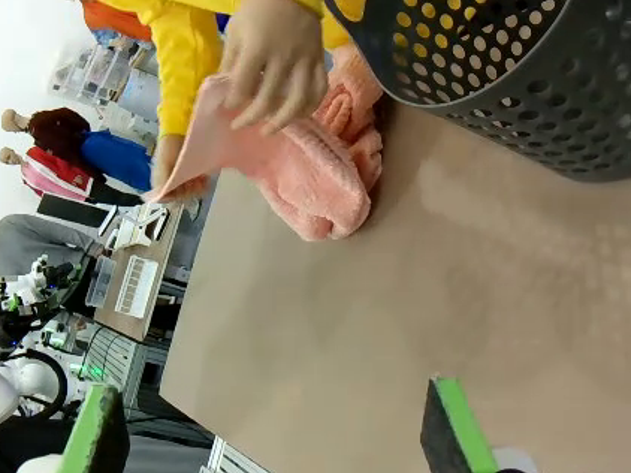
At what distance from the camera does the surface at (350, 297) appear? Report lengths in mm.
686
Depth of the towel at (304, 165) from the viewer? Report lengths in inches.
27.8
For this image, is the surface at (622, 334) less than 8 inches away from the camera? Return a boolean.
false
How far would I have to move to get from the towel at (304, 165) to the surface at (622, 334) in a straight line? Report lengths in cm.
45.4
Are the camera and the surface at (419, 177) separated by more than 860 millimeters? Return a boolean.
false
